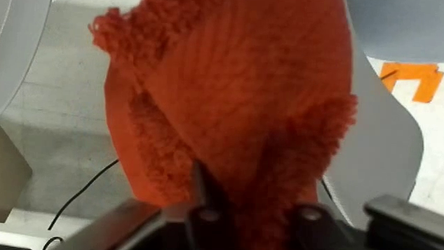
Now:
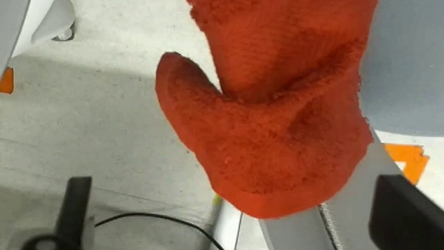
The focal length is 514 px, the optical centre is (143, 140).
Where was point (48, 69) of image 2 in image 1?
[66, 13]
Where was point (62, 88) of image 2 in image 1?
[81, 30]
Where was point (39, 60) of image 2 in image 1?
[57, 4]
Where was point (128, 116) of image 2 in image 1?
hidden
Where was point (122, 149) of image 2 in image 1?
hidden
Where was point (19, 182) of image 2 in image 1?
[48, 122]
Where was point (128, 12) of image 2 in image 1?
out of view
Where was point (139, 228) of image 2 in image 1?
hidden
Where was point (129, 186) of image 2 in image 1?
hidden
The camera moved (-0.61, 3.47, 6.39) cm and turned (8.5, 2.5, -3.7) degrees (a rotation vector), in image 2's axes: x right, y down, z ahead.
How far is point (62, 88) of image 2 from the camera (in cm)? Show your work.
Same point in image 1: (81, 30)
Lens distortion: small
With the camera's turn undone = (81, 30) rotated by (-8.5, -2.5, 3.7) degrees = (64, 103)
Parallax in y = 103 - 88 = 15 px
Pixels from centre = 103 - 140 = -37 px
Depth = (focal length * move down - pixels from centre * move ahead) / parallax = (514 * 3.47 - (-37) * 6.39) / 15 = (1783.58 - (-236.43)) / 15 = 2020.01 / 15 = 134.7 cm
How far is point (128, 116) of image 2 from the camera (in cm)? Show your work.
Same point in image 1: hidden, so can't triangulate
Estimated depth: about 135.4 cm
